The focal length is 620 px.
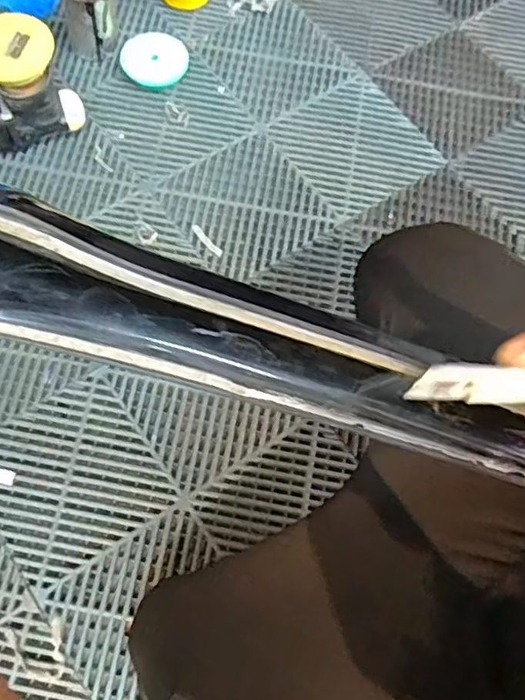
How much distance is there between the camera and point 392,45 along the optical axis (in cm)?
102.2

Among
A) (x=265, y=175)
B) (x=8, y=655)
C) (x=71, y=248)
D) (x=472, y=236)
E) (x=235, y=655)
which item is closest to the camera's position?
(x=71, y=248)

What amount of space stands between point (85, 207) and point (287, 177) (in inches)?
11.36

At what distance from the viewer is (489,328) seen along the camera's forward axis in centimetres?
45.8

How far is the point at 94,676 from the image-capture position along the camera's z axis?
0.623m

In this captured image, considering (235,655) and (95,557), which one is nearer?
(235,655)

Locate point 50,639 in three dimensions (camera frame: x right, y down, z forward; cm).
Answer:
(-22.8, 31.1, 62.3)

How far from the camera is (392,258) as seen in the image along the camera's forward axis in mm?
507

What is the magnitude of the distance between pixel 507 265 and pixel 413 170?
484 millimetres

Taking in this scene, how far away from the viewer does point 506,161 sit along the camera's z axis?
960 millimetres

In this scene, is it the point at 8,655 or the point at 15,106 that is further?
the point at 15,106

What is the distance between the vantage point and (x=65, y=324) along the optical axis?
0.251 meters

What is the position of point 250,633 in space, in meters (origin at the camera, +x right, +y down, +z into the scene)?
(-0.010, 0.223, 0.472)

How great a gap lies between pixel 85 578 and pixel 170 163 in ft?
1.888

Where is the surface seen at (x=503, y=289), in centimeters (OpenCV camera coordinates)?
(17.6, -4.3, 47.9)

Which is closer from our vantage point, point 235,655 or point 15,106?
point 235,655

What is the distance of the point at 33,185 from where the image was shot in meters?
0.846

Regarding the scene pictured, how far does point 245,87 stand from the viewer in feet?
3.142

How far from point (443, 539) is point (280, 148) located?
64.1cm

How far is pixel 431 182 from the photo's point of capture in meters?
0.936

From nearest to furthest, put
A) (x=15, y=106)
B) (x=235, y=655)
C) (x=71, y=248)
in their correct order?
(x=71, y=248) < (x=235, y=655) < (x=15, y=106)

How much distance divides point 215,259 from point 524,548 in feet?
1.757

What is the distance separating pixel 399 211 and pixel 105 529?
23.25 inches
